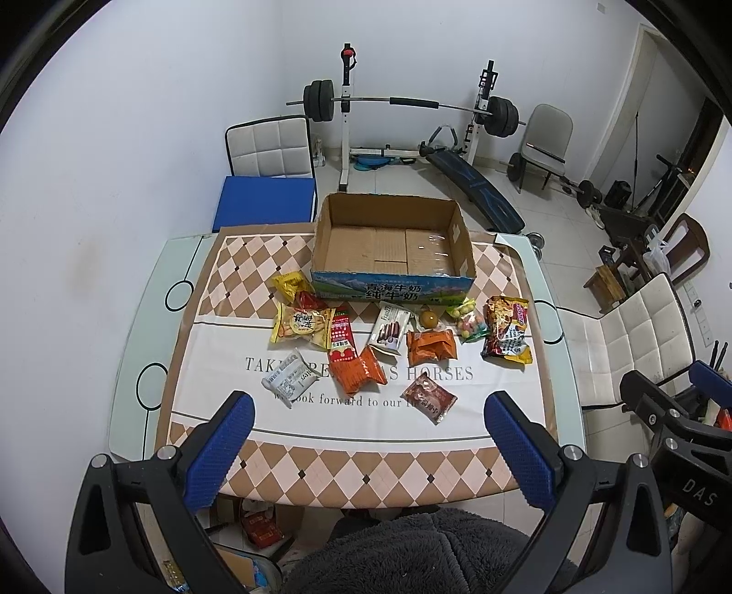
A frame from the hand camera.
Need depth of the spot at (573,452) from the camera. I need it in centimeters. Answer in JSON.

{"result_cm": 6.3}

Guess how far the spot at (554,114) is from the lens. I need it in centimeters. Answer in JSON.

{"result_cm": 144.8}

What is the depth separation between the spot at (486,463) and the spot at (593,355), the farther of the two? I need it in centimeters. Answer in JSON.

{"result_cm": 40.0}

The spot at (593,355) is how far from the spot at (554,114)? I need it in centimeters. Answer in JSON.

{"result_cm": 191.9}

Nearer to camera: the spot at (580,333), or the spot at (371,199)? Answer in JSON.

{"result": "spot at (371,199)"}

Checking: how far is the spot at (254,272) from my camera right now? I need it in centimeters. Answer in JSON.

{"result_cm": 67.1}

